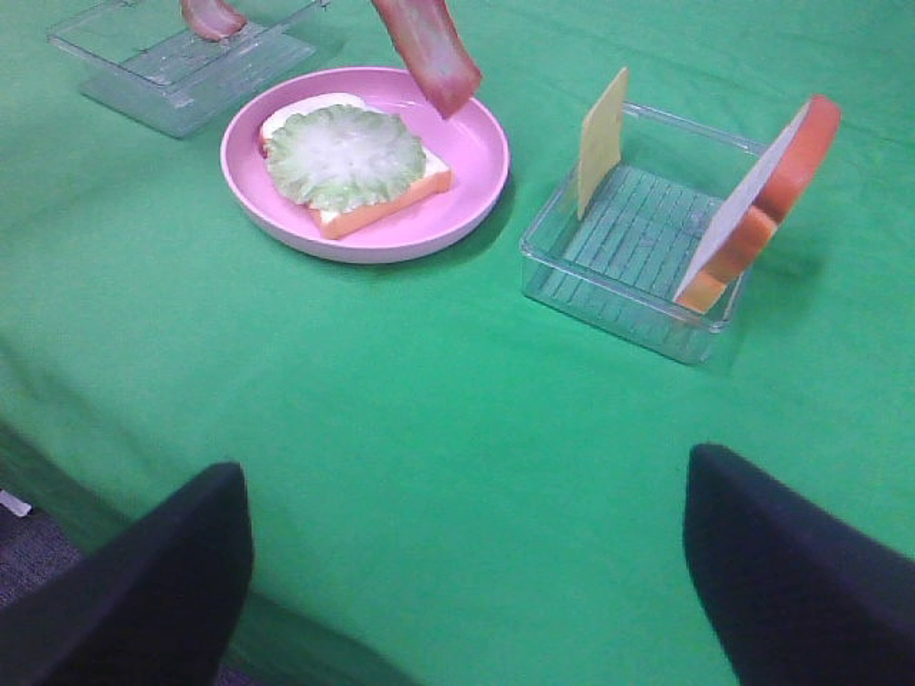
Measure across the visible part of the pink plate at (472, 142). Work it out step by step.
Actual span ≈ 19.9 cm
Opposite edges: (222, 165), (508, 165)
Span in pixels = 508 - 222 = 286 px
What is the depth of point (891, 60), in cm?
72.0
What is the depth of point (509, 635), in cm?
33.4
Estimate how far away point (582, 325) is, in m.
0.461
